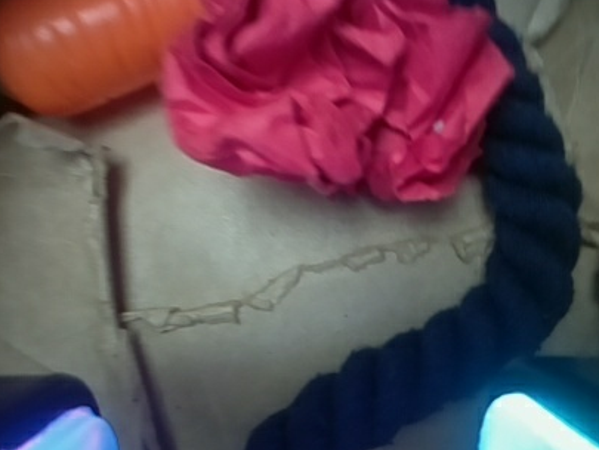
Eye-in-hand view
Q: Give a pixel on the red crumpled wad, and its distance along the optical axis in millimeters.
A: (339, 68), 87 mm
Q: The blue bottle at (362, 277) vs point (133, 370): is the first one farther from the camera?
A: This photo doesn't show any blue bottle.
